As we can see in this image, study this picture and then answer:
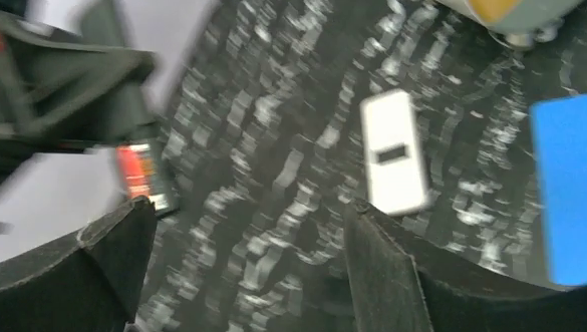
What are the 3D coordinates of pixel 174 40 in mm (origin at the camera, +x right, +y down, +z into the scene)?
(-220, -230, 780)

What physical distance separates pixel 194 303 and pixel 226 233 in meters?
0.10

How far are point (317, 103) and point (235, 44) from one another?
0.22 m

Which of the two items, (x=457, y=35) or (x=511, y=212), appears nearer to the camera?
(x=511, y=212)

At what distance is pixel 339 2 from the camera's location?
59.5 centimetres

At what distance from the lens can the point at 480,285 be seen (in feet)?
0.24

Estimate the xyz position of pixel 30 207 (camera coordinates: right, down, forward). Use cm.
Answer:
(-43.8, 6.9, 69.7)

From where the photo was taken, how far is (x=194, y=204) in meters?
0.63

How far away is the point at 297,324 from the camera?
0.48m

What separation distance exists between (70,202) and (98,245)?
731mm

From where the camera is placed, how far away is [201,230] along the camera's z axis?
0.61 metres

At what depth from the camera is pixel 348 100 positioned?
1.749ft

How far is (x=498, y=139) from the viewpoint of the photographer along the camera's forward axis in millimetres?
417

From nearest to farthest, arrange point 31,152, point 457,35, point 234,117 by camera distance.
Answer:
1. point 31,152
2. point 457,35
3. point 234,117

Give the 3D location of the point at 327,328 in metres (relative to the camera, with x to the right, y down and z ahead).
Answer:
(0.034, 0.167, 0.454)

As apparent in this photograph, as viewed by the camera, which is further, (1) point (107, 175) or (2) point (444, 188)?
(1) point (107, 175)

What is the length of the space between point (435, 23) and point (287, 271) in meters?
0.33

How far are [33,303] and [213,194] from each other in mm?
554

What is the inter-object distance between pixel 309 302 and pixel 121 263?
0.39 meters

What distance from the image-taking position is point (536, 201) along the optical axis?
38.3 cm

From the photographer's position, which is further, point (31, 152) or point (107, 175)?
point (107, 175)

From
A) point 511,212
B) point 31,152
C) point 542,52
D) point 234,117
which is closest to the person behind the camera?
point 31,152

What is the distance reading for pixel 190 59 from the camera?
765 mm
